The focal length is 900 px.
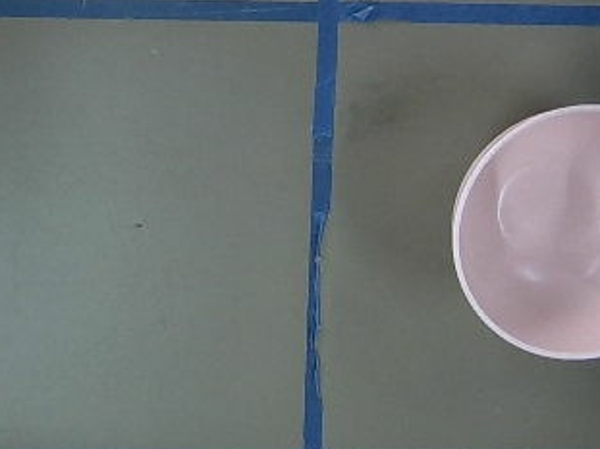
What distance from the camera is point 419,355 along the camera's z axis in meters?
0.472

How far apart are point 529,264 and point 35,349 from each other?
0.834 ft

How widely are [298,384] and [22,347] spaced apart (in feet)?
0.467

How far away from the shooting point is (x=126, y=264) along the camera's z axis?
45.1 centimetres

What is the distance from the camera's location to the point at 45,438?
0.472 m

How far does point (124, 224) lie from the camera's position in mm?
446

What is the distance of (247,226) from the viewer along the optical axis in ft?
1.476

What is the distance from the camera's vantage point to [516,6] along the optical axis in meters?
0.429

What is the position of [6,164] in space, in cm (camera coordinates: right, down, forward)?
(-14.3, -2.9, 43.5)

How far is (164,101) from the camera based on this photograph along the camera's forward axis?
432 millimetres

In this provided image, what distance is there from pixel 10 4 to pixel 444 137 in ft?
0.719

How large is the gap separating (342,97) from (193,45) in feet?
0.250

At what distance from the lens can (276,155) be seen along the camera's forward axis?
44.1cm

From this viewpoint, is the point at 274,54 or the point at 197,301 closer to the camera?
the point at 274,54

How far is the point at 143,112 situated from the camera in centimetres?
43.3

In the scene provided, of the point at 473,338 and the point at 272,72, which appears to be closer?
the point at 272,72

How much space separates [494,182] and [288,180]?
0.335 feet

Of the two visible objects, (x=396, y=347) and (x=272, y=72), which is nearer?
(x=272, y=72)

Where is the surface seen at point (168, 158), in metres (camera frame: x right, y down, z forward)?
(-0.065, -0.032, 0.439)

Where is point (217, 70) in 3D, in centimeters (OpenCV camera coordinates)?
(-4.0, -7.5, 43.0)

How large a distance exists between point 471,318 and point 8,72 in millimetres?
263
